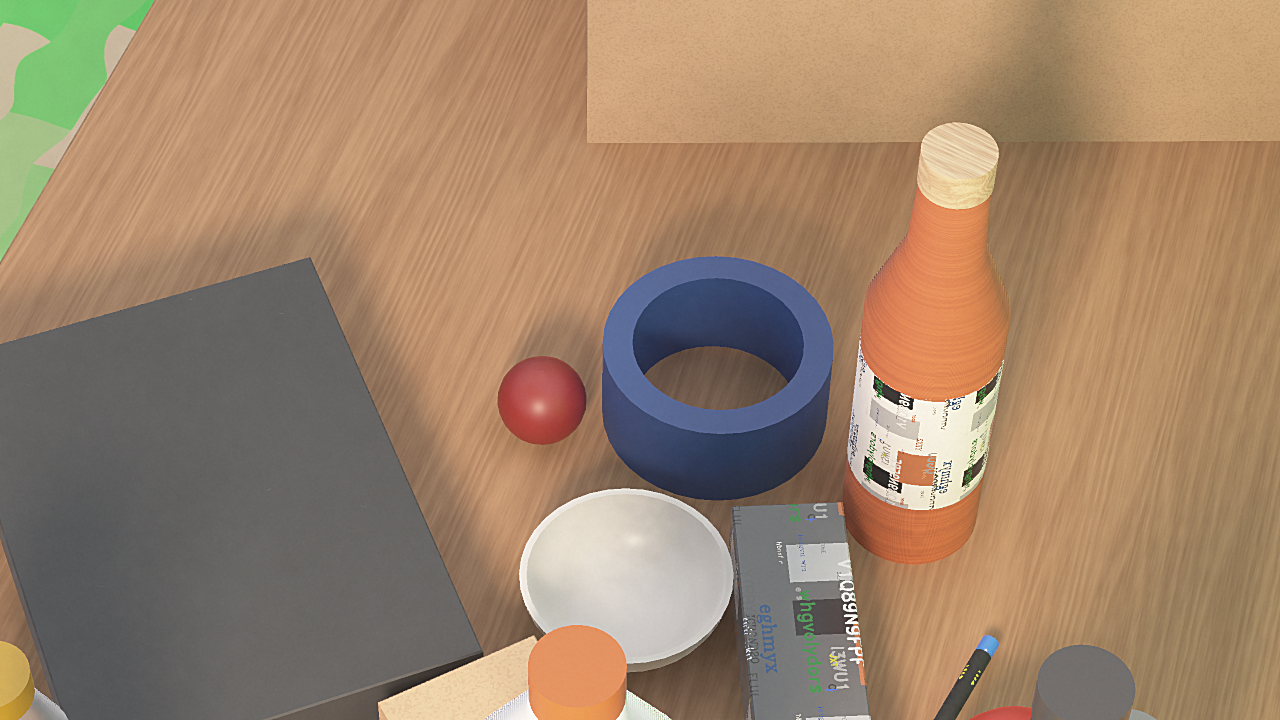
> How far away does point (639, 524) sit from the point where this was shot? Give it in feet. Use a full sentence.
From the viewpoint of this photo, point (639, 524) is 4.3 feet away.
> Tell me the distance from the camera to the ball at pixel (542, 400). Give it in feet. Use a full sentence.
In this image, the depth of the ball at pixel (542, 400) is roughly 4.4 feet.
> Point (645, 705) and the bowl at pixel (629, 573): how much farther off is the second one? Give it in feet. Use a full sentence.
Measured from the camera, the bowl at pixel (629, 573) sits behind point (645, 705) by 1.2 feet.
